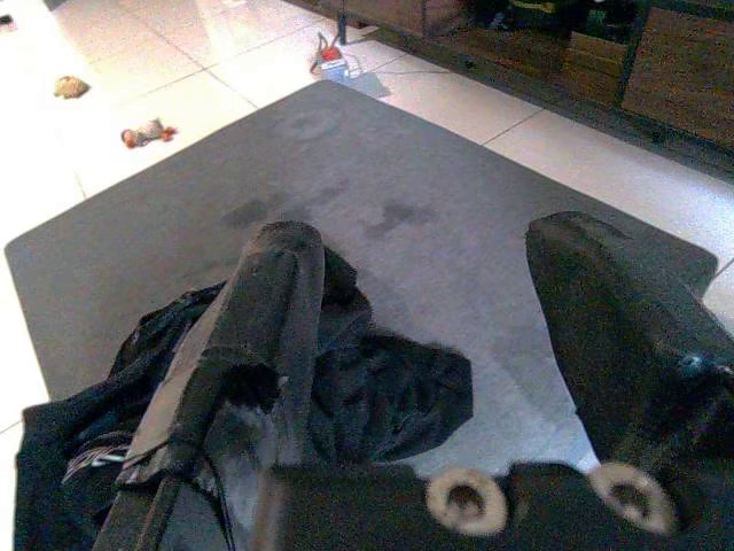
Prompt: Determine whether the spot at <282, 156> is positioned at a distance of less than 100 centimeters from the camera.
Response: yes

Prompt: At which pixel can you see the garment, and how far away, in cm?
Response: <379, 379>, 30 centimeters

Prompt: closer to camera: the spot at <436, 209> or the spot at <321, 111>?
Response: The closer one is the spot at <436, 209>.

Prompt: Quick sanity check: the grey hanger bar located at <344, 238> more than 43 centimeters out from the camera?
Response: The camera can't see the grey hanger bar from here.

